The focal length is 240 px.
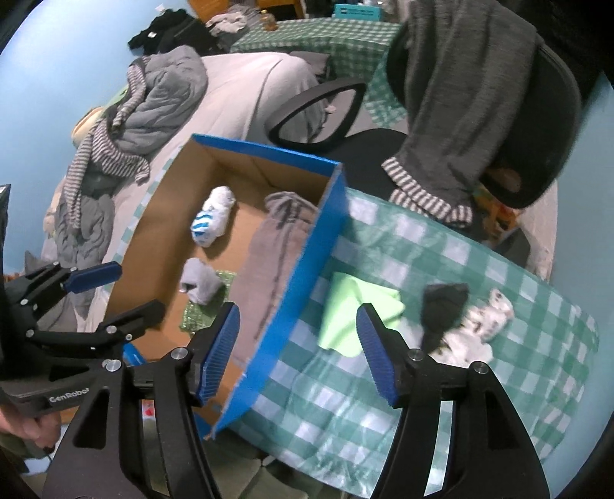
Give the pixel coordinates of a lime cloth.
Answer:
(351, 312)

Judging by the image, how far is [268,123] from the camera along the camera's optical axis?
50.2cm

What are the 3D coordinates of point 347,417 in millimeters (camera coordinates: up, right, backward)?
(-214, 63, -239)

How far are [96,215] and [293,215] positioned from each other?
3.523 ft

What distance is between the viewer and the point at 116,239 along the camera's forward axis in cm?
83.4

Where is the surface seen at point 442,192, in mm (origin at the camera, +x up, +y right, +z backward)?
(132, 342, -472)

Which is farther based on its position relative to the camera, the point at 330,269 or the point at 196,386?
the point at 330,269

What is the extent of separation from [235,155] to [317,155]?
375 mm

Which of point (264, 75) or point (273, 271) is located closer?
point (273, 271)

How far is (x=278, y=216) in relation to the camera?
10.72 inches

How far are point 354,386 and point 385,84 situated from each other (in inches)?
56.66

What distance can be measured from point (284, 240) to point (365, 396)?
0.216 m

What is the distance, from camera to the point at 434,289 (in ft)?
0.743

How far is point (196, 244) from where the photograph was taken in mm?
366

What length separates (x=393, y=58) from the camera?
377mm

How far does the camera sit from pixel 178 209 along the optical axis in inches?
12.75

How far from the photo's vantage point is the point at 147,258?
30.1 cm

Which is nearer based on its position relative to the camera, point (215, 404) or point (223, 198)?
point (215, 404)
